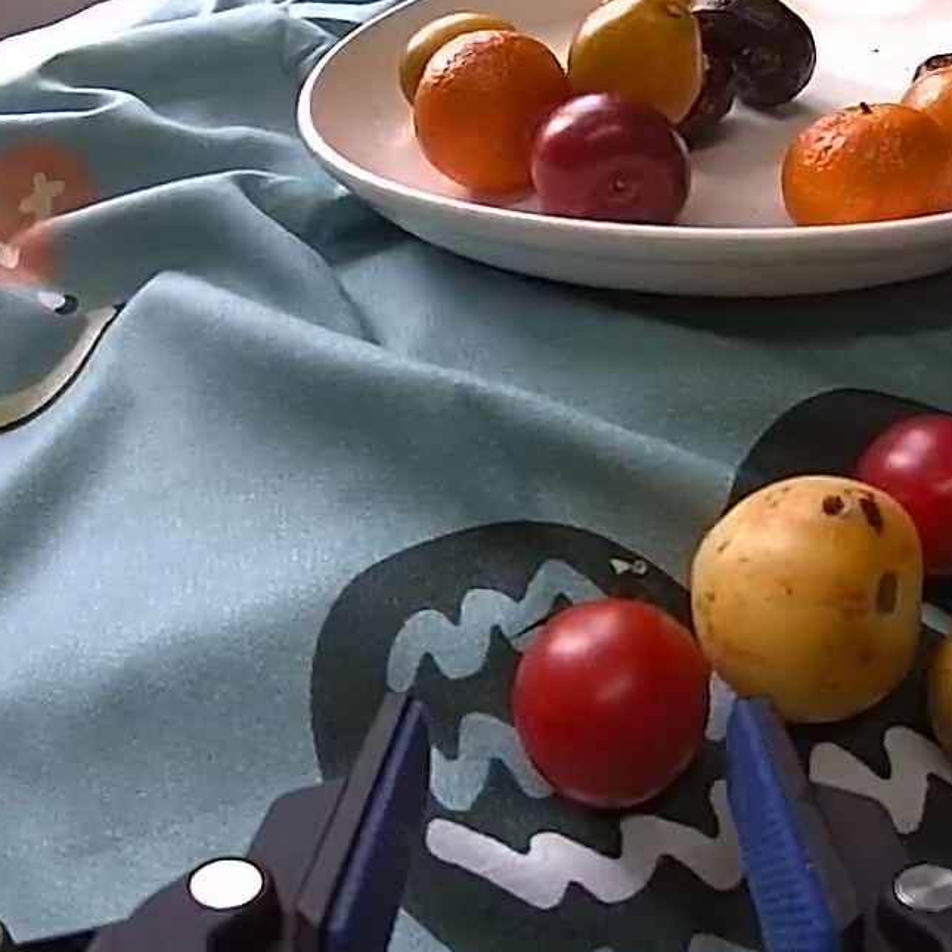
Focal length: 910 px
Poking the white plate at pixel (880, 16) so it moves toward the image's vertical centre line: left or right side?
right
To keep a napkin apart from the white plate at pixel (880, 16), which side of the photo, left or right, should it be placed on?
left
